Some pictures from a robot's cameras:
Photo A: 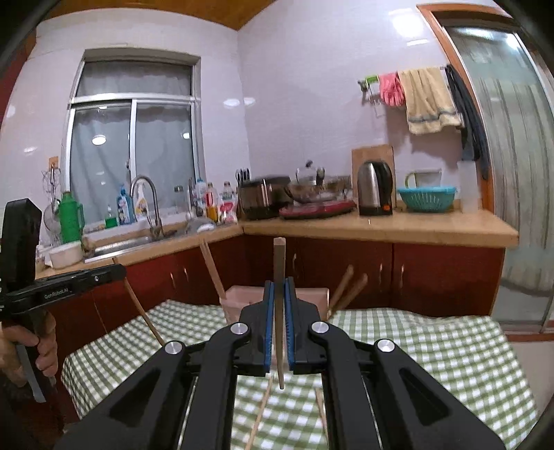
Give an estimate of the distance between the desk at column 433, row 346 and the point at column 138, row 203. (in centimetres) 158.2 cm
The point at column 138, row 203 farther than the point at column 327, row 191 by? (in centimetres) 22.0 cm
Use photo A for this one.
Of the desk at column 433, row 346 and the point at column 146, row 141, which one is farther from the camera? the point at column 146, row 141
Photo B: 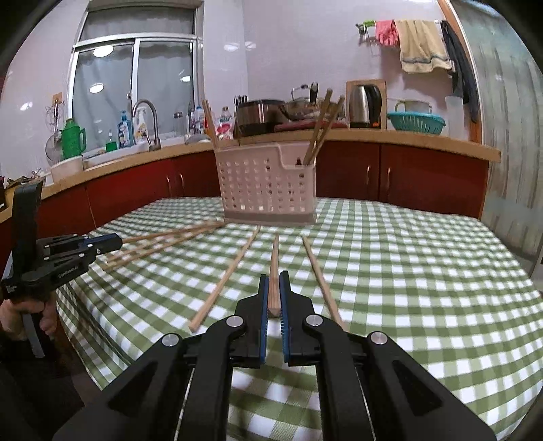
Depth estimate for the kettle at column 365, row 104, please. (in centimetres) 69.4 cm
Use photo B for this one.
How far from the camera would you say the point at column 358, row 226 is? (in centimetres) 34.9 cm
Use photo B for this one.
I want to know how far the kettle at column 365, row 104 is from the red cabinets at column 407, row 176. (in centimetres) 39.6 cm
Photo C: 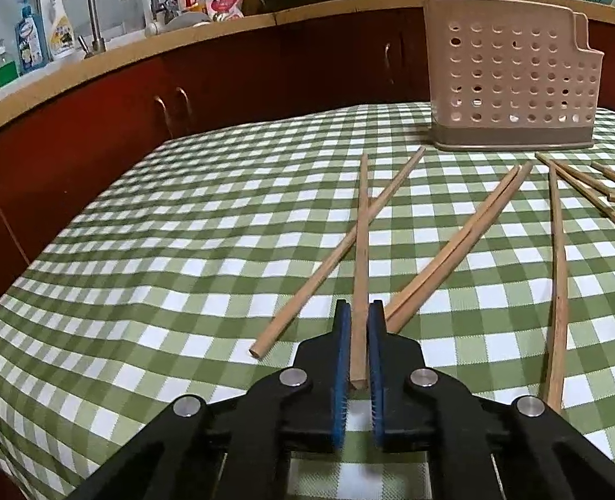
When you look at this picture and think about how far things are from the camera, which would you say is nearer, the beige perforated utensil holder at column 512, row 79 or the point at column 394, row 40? the beige perforated utensil holder at column 512, row 79
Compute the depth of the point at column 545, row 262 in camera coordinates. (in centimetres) 15.3 cm
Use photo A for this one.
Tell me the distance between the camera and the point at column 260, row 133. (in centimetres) 161.5 cm
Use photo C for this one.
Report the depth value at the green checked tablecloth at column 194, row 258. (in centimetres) 22.1 cm
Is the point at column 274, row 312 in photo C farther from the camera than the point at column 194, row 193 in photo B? no
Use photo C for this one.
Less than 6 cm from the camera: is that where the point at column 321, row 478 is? no
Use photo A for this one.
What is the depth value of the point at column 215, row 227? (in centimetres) 107.5 cm
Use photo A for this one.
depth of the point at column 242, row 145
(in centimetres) 170.9 cm
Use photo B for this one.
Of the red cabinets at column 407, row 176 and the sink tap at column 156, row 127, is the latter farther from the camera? yes
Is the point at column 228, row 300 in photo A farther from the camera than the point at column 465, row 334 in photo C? yes
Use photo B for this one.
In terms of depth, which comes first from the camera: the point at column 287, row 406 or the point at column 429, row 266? the point at column 287, row 406
